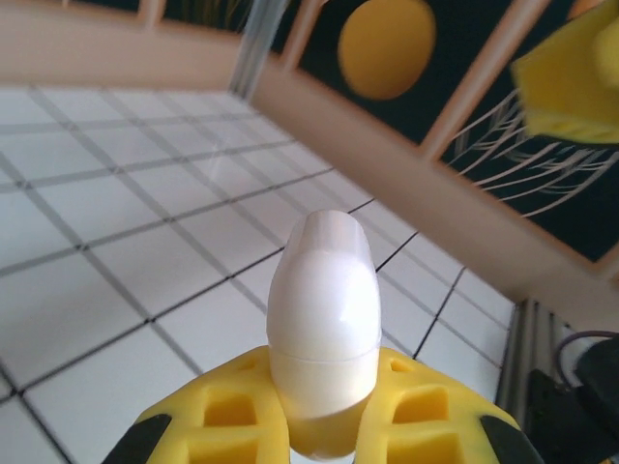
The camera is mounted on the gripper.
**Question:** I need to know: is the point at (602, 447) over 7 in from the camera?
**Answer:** yes

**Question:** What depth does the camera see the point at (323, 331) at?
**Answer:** 6.3 cm

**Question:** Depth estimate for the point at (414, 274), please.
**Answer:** 57.2 cm

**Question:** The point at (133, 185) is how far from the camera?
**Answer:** 45.0 cm

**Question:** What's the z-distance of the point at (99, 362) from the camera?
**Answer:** 27.9 cm

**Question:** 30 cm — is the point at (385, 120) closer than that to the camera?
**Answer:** no

